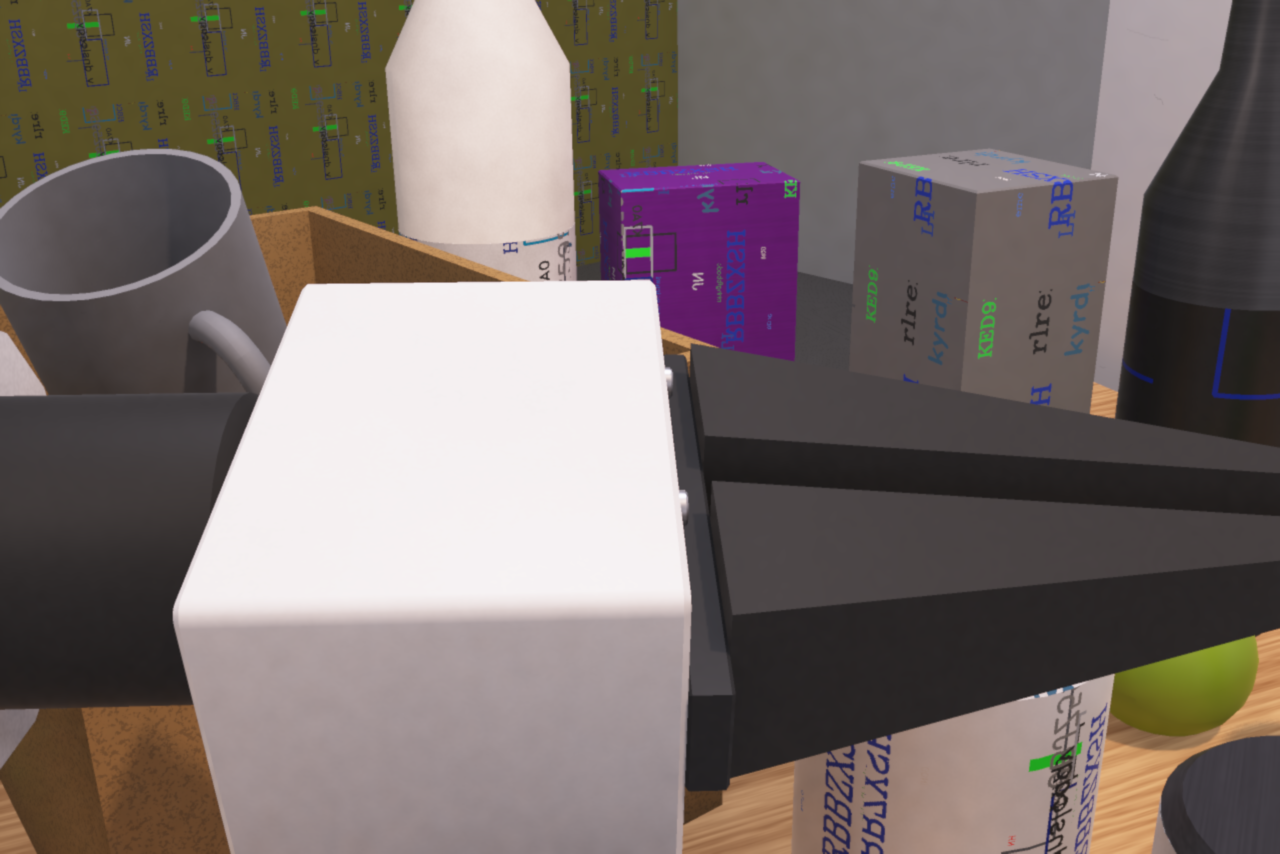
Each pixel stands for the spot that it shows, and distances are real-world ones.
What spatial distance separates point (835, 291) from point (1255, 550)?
366.2 centimetres

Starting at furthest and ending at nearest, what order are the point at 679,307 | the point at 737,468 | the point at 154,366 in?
the point at 679,307, the point at 154,366, the point at 737,468

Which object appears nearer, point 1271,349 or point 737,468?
point 737,468

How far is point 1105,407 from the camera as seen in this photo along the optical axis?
0.827 meters

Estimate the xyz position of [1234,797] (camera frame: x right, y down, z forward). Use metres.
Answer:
(0.132, 0.082, 0.283)

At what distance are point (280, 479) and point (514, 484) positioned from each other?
31 millimetres

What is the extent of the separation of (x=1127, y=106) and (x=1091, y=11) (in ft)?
8.199

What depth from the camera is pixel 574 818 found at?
6.67 inches

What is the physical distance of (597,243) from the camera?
4151 mm

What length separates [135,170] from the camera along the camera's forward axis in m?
0.420

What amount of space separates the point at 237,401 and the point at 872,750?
205 millimetres

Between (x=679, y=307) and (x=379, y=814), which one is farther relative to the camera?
(x=679, y=307)

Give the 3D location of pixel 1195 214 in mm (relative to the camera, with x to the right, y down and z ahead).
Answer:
(217, -83, 498)

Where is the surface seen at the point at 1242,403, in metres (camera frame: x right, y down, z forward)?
(0.242, -0.009, 0.512)

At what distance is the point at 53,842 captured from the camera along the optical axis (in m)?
0.394

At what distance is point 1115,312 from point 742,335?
1.156 ft

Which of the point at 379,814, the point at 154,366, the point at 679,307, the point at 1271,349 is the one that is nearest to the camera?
the point at 379,814

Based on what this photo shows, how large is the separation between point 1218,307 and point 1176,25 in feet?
1.256

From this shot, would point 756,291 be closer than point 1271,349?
No

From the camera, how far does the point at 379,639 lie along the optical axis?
0.151 meters

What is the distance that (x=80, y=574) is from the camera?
17.3cm

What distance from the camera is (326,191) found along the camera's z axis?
3.451 metres

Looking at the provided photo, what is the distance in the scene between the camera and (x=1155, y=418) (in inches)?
20.97
